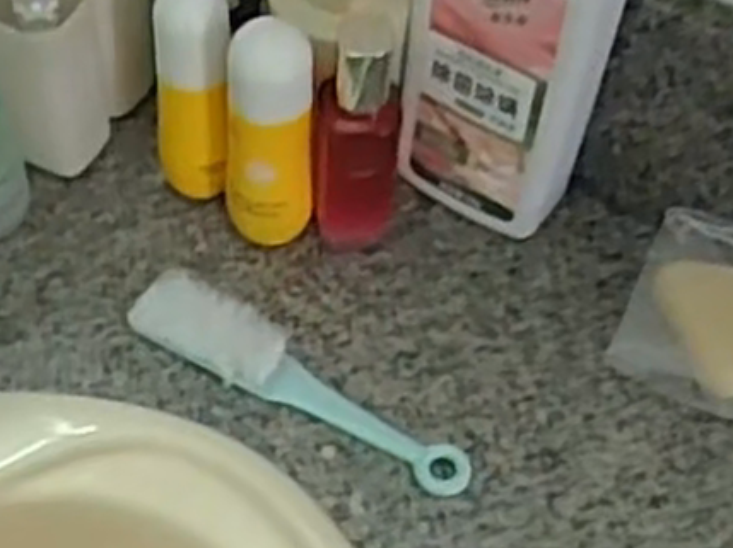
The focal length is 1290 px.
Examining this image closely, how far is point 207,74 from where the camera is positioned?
2.211ft

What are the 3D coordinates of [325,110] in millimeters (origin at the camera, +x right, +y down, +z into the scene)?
(-22, -84, 676)

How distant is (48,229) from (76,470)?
0.173m

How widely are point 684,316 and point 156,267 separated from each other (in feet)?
0.966

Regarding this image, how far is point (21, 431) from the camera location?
0.657m

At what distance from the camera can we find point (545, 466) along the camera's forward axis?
2.243ft

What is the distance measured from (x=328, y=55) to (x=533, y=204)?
158mm

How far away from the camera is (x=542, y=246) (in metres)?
0.762

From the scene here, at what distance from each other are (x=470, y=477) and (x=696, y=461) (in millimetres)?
119

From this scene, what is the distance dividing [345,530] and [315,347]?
4.31 inches

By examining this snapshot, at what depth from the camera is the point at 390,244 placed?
757 mm

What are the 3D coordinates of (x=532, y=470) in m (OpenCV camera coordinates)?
(0.087, 0.104, 0.682)

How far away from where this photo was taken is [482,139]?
2.342ft

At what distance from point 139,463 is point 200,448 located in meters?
0.033

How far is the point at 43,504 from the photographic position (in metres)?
0.635

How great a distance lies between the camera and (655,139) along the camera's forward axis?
0.723 metres

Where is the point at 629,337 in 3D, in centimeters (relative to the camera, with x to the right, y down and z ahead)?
(14.3, 3.6, 72.5)

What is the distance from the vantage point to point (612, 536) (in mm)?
663
